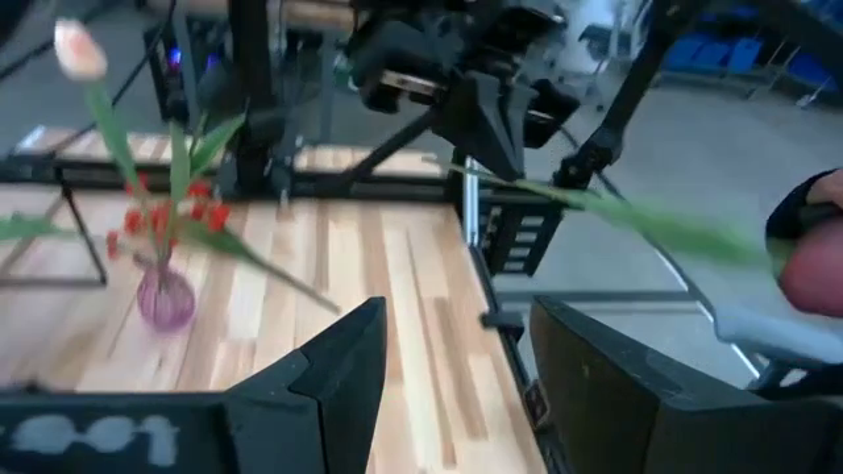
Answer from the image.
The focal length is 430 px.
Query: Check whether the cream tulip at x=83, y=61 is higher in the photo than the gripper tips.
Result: Yes.
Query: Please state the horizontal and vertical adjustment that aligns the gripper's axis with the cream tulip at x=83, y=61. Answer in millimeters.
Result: 314 millimeters left and 78 millimeters up.
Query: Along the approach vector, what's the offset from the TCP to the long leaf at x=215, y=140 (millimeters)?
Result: 316 millimeters.
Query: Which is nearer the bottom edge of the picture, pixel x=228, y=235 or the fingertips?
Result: The fingertips.
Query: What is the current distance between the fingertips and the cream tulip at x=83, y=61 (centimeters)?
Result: 45 centimeters.
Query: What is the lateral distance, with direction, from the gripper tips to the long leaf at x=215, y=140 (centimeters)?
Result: 21 centimeters left.
